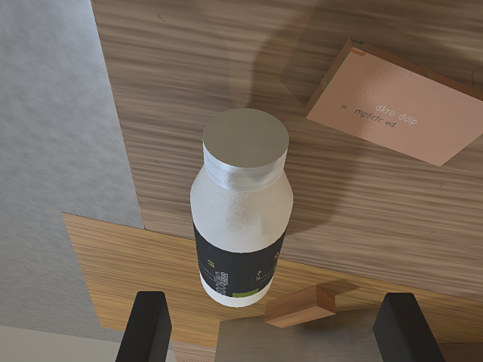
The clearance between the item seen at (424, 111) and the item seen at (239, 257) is 0.010 m.
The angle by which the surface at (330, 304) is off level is 90°.
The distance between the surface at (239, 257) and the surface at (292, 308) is 0.150 m.
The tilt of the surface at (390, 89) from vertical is 90°.
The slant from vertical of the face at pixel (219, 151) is 0°.
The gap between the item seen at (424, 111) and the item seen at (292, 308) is 0.147 m.
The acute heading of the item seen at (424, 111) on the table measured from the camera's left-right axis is 19°.
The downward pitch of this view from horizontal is 39°.
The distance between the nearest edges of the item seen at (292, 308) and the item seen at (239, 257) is 0.068 m.
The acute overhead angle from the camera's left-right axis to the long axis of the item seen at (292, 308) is 55°.
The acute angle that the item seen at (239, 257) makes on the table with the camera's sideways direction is 88°.
